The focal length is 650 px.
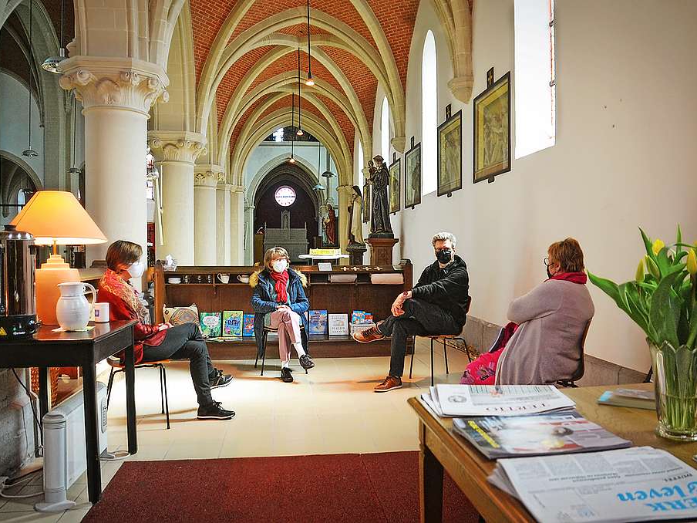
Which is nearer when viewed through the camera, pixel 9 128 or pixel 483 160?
pixel 483 160

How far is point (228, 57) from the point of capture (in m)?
13.5

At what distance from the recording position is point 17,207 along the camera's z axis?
2209 cm

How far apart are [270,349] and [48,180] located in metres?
8.62

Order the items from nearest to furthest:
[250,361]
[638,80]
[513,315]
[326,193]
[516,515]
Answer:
[516,515] → [513,315] → [638,80] → [250,361] → [326,193]

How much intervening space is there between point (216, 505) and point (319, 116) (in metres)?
21.6

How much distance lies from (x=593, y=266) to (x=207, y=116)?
353 inches

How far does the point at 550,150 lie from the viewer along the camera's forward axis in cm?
608

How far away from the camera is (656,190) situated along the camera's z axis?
170 inches

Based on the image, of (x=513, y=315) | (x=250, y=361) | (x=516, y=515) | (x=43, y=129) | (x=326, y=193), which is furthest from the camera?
(x=326, y=193)

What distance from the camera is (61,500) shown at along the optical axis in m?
3.27

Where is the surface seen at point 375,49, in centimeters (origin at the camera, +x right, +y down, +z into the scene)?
(57, -455, 1397)

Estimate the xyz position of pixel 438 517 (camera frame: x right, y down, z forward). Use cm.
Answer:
(28, 80, 203)

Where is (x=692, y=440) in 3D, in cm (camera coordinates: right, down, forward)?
(87, 45, 163)

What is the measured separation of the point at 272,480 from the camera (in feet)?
11.8

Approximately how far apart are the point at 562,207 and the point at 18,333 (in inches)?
177

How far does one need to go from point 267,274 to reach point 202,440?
2697 mm

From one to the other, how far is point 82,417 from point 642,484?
3.10m

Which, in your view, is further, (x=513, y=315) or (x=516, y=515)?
(x=513, y=315)

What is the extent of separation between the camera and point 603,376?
4.95 m

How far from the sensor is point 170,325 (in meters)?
4.91

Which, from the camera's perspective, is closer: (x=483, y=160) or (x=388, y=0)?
(x=483, y=160)

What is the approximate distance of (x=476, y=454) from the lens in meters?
1.51
